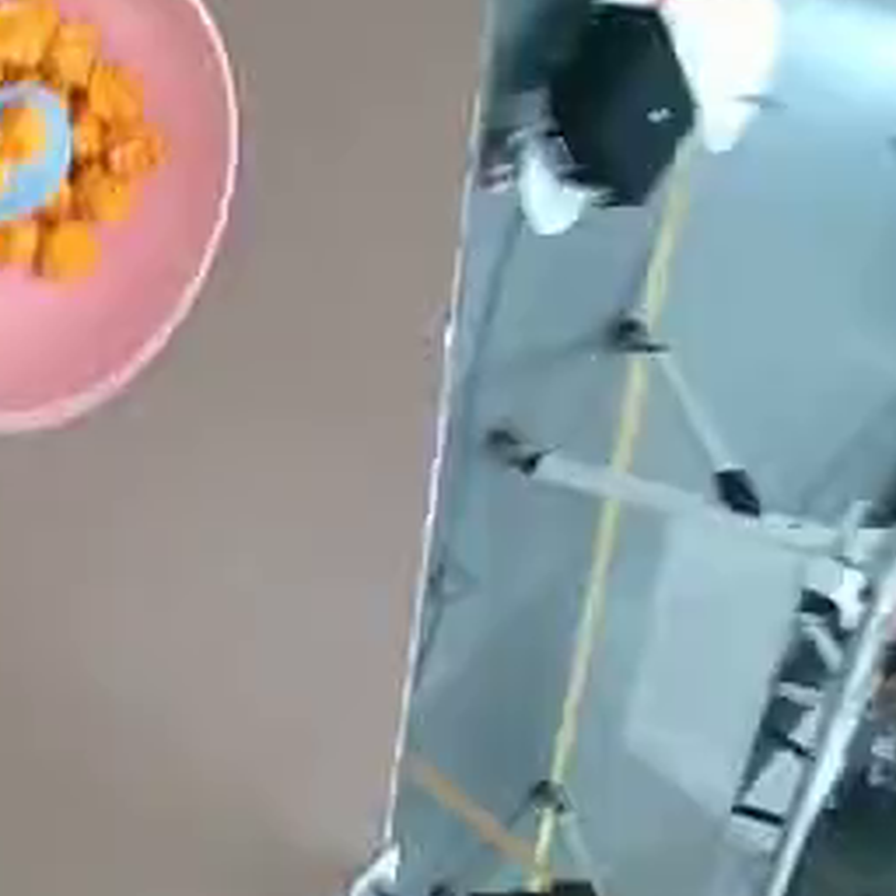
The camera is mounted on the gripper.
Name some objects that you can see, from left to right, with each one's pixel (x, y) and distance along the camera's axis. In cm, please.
- orange food piece: [71, 250], 41.2 cm
- orange food piece: [71, 54], 38.3 cm
- orange food piece: [99, 194], 40.9 cm
- orange food piece: [113, 92], 39.6 cm
- orange food piece: [131, 152], 40.3 cm

